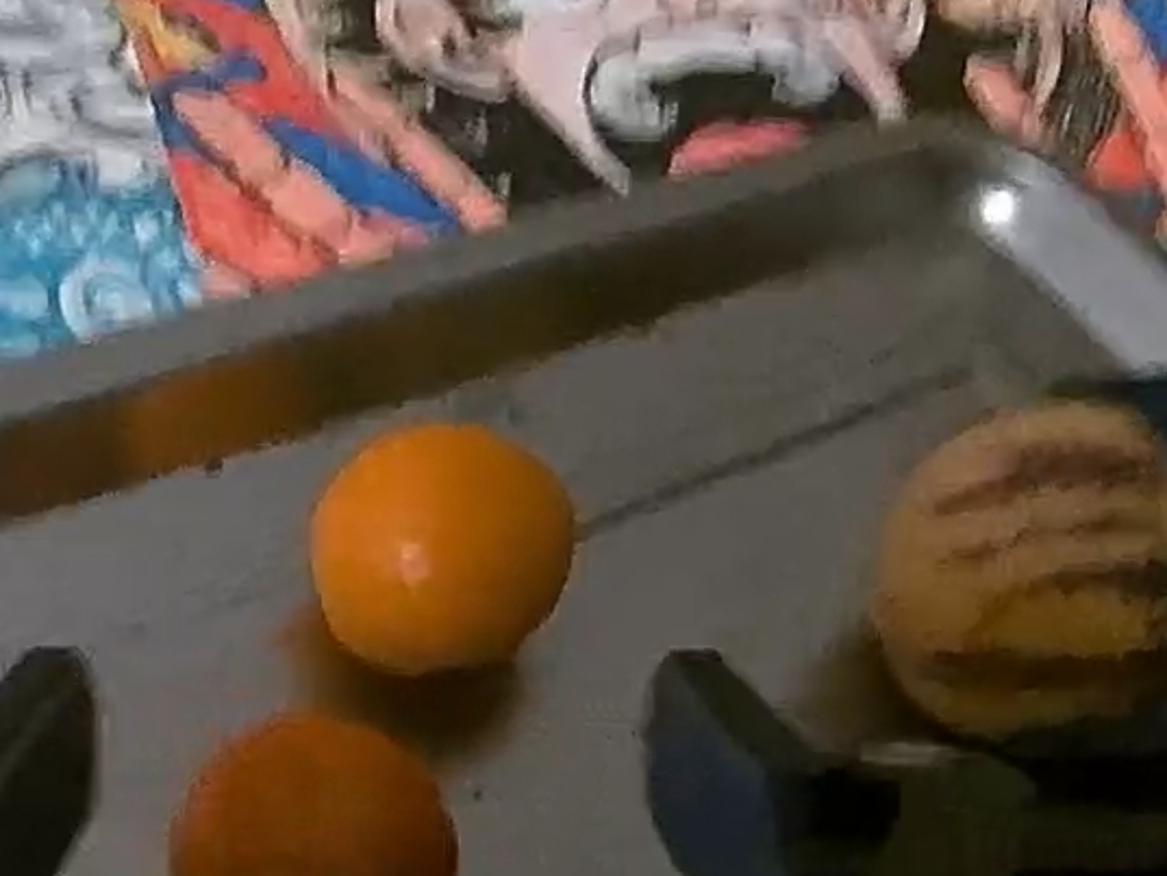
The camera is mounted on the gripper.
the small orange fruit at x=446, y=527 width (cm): 4
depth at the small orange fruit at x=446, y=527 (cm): 21
